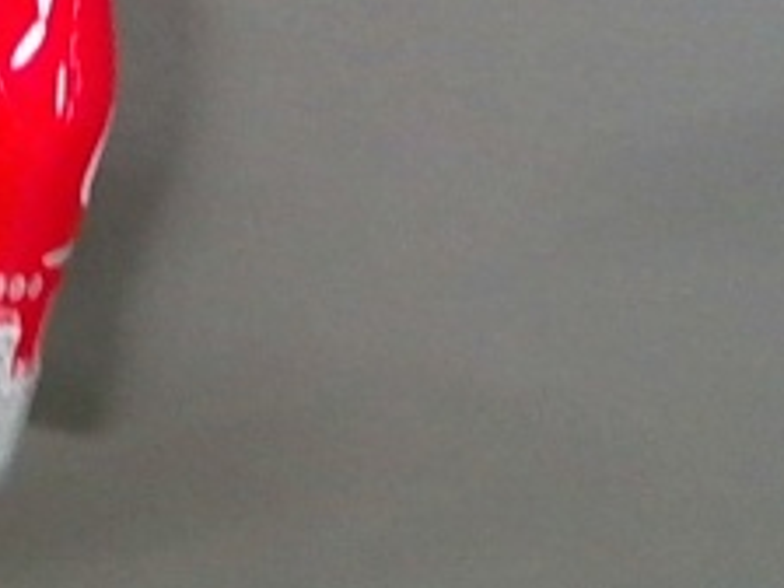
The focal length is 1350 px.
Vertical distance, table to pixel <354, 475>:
0.0 inches.
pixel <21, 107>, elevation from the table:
1.6 inches.
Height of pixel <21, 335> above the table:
1.5 inches.
